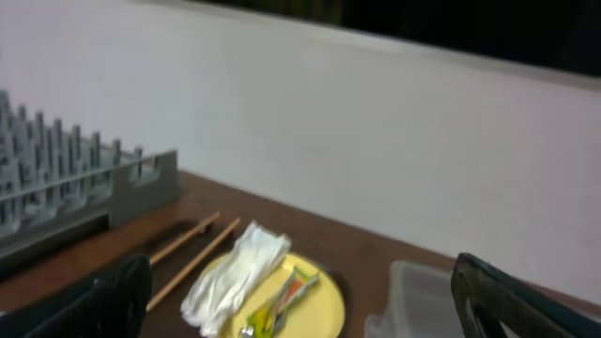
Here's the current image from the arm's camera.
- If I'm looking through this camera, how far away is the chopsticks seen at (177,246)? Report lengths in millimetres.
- Maybe 449 mm.
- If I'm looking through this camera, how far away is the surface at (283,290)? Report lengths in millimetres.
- Maybe 399 mm.
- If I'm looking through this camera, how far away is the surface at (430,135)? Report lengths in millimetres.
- Maybe 566 mm.
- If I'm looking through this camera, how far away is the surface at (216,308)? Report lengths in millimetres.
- Maybe 347 mm.
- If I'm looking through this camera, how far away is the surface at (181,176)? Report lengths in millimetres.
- Maybe 704 mm.
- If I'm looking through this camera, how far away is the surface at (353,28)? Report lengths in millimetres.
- Maybe 567 mm.
